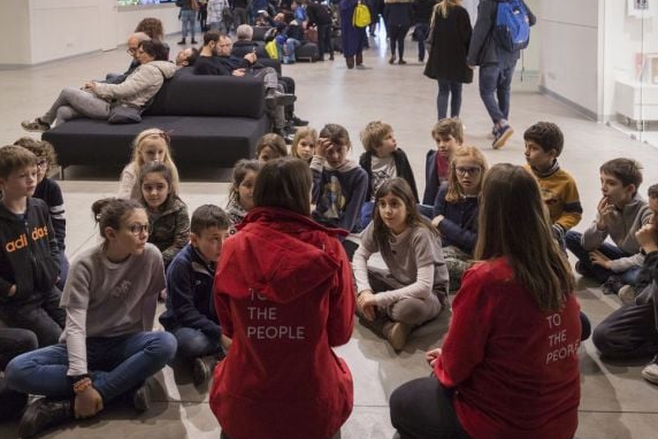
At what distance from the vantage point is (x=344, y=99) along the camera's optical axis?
45.6ft

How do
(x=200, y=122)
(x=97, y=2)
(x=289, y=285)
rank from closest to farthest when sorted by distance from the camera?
1. (x=289, y=285)
2. (x=200, y=122)
3. (x=97, y=2)

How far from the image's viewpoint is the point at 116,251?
11.9 feet

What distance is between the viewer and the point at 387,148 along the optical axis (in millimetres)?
5901

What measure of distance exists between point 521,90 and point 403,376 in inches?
489

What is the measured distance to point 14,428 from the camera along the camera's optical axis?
342cm

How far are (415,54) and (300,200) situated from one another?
865 inches

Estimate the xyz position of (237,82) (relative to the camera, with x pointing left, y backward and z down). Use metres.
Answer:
(0.93, -8.95, -1.40)

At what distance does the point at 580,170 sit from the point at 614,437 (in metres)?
5.41

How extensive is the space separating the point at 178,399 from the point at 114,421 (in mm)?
310

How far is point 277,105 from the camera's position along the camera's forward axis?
9737mm

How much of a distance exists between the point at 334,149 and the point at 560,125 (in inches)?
256

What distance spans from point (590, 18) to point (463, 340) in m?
9.98

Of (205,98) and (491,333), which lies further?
(205,98)

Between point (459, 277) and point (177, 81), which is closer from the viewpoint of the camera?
point (459, 277)

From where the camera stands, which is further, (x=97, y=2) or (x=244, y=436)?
(x=97, y=2)

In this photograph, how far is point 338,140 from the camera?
555 cm

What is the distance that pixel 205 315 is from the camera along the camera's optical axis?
4134 mm

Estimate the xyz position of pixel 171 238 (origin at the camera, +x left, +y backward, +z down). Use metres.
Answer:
(0.91, -5.06, 0.11)

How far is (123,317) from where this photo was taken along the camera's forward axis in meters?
3.70

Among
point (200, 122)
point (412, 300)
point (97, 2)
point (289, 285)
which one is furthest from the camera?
point (97, 2)

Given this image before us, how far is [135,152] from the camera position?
5.70m

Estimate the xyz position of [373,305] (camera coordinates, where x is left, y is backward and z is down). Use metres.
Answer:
(-0.22, -4.37, 0.43)
